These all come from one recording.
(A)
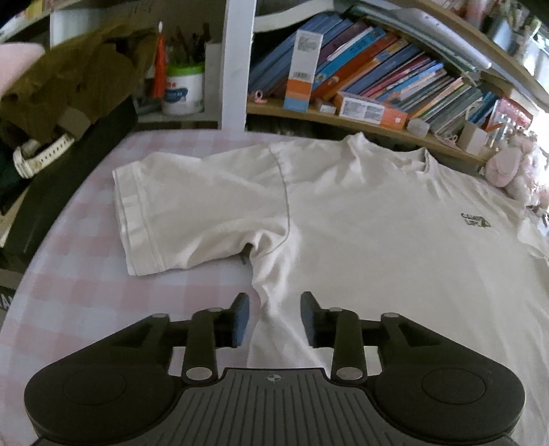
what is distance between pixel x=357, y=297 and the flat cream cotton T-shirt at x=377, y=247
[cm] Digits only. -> 7
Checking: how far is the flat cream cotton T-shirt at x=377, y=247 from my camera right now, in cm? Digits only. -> 24
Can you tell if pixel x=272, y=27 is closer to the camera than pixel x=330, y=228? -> No.
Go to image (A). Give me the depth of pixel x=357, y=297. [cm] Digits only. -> 19
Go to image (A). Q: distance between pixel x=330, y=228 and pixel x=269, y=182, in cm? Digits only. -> 9
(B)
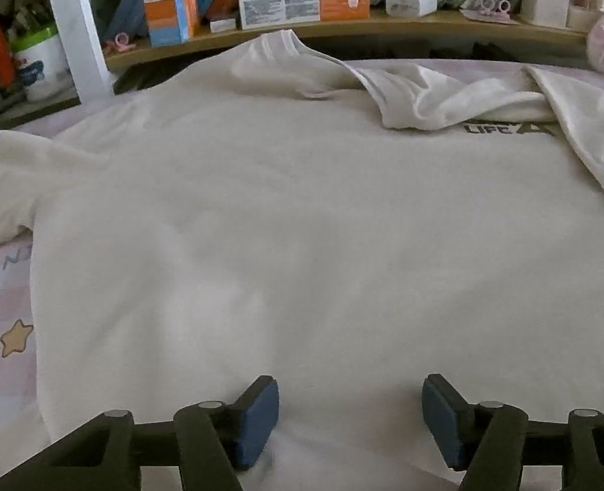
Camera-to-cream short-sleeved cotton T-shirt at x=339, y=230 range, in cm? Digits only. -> 23
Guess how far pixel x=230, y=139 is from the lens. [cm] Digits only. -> 31
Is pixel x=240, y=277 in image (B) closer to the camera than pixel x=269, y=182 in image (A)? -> Yes.
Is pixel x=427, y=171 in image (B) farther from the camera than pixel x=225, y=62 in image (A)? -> No.
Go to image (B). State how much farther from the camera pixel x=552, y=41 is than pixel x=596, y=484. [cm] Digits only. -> 37
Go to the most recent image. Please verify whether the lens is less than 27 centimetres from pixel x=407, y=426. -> Yes.
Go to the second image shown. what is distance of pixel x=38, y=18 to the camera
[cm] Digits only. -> 50
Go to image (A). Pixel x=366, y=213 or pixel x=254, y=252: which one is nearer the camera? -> pixel x=254, y=252
